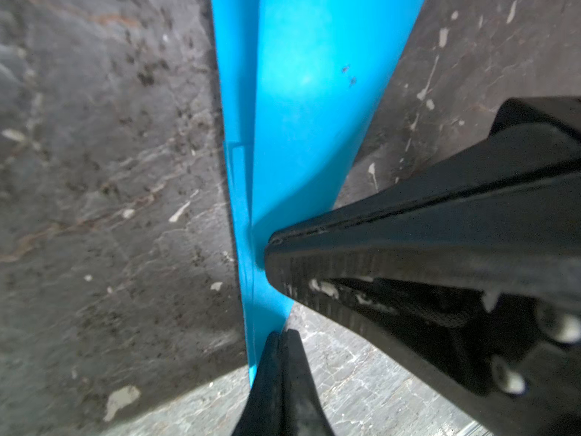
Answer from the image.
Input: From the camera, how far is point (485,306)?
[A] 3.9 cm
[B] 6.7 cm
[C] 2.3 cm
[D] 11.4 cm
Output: [B]
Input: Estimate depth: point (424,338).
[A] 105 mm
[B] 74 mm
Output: [B]
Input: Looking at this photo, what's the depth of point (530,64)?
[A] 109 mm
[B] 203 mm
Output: [A]
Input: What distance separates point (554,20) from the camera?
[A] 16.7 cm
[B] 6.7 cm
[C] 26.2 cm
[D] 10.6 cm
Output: [D]
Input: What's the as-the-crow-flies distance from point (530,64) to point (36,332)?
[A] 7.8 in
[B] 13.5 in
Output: [A]
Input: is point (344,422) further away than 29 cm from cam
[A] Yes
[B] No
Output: [B]
